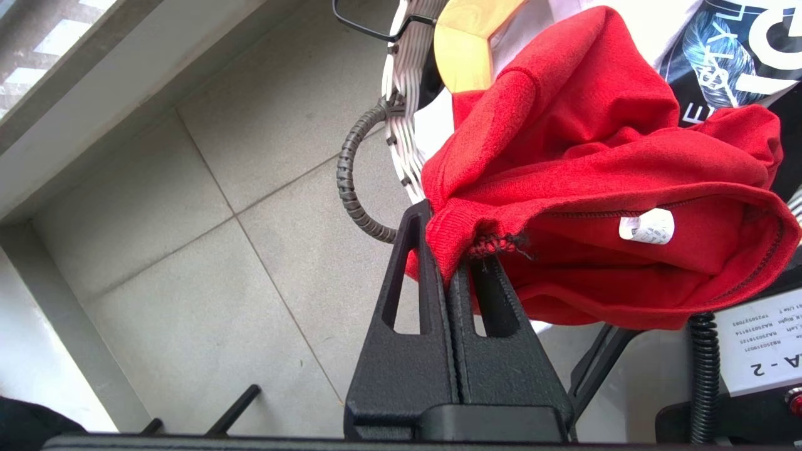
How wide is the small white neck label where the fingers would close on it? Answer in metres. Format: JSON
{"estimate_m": 0.013}
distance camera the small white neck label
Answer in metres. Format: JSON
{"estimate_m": 0.160}
